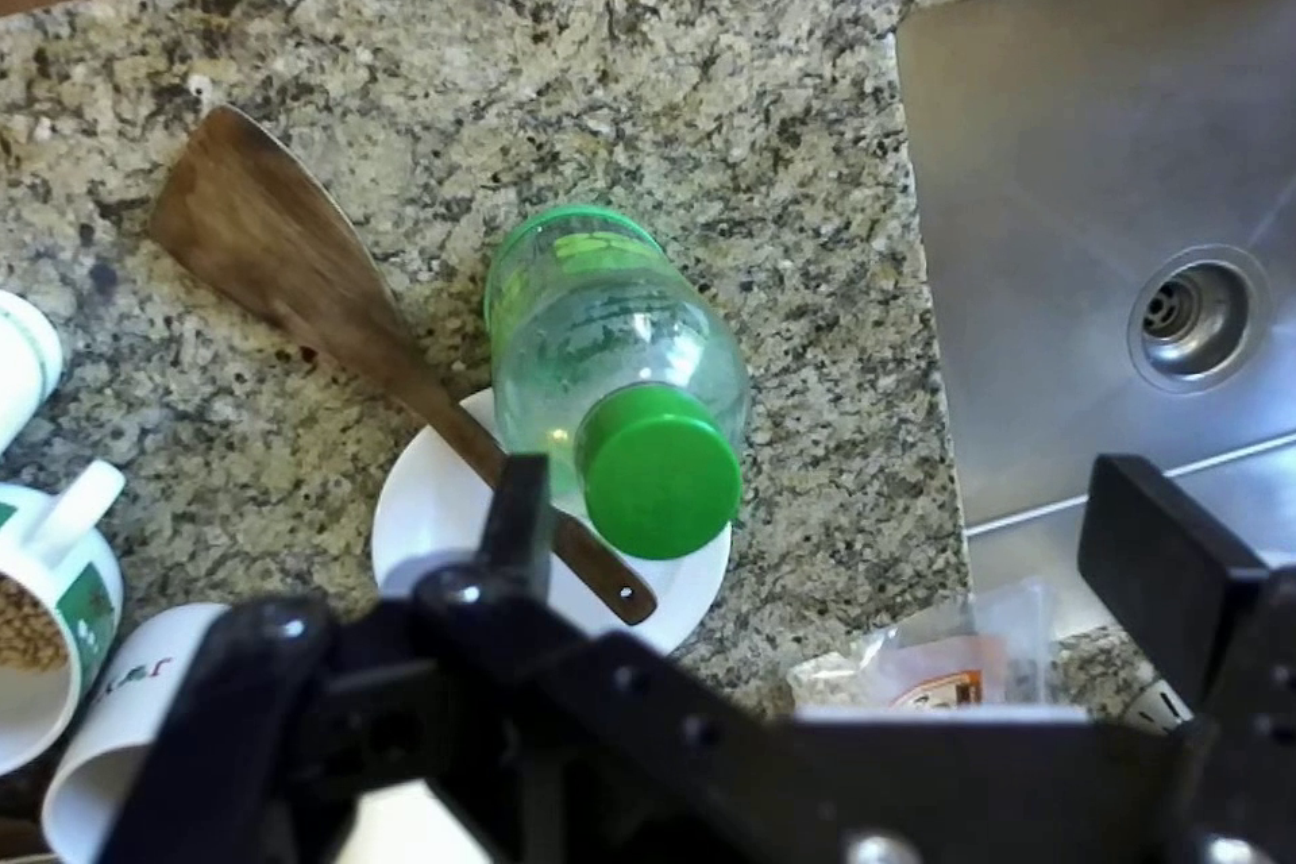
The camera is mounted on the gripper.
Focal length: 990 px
What's the green cap near column 659, row 467's width?
1: 1.4 centimeters
2: 2.4 centimeters
3: 4.0 centimeters
4: 0.8 centimeters
Answer:
3
